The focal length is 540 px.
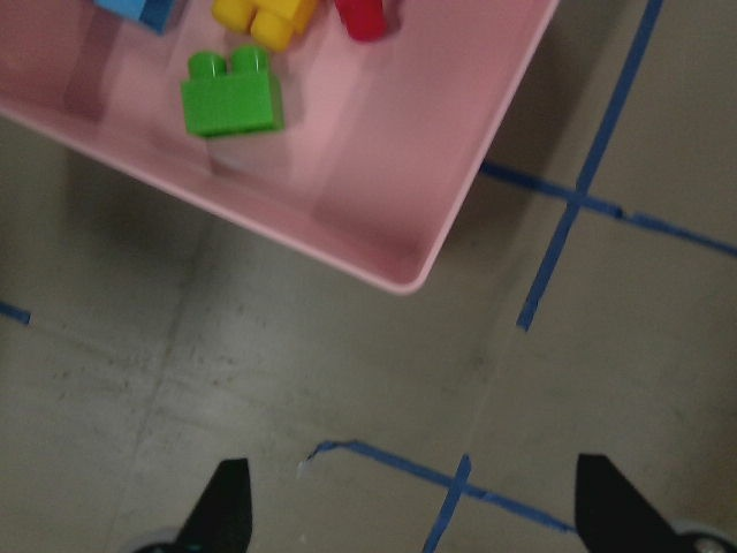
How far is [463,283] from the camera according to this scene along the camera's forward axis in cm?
40.5

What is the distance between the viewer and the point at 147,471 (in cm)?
44.7

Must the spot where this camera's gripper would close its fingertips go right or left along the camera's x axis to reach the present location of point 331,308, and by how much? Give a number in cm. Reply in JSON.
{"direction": "left", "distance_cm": 4.3}

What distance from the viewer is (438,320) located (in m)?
0.410

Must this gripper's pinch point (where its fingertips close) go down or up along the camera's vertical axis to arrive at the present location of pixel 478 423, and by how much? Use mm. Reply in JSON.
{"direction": "down", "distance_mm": 56}

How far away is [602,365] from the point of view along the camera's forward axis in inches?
15.75

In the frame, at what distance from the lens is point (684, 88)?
1.239ft

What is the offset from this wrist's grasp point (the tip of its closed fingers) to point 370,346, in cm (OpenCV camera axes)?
(-1.2, -0.3, 25.7)

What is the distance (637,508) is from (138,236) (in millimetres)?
405

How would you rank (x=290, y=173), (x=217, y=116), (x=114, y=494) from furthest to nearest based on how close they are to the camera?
(x=114, y=494), (x=290, y=173), (x=217, y=116)

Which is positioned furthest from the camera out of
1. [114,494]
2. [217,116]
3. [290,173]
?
[114,494]

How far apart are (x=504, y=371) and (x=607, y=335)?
0.080 metres

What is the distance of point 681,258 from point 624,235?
43 mm

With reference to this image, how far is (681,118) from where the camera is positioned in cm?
38.0

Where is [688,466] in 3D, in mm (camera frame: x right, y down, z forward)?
(238, 142, 401)

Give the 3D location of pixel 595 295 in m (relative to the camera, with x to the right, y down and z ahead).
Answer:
(0.166, 0.014, 0.396)

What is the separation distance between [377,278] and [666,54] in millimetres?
268

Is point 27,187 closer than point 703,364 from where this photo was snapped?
No

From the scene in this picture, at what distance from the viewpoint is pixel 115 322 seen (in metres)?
0.437

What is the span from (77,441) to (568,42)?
50.1 centimetres

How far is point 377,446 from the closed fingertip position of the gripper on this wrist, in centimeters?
27.5

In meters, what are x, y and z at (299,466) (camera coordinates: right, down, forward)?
(-0.057, 0.153, 0.433)

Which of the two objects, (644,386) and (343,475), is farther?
(343,475)

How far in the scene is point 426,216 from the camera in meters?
0.401

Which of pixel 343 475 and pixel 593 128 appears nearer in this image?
pixel 593 128

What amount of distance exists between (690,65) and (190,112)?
354mm

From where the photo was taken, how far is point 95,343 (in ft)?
1.447
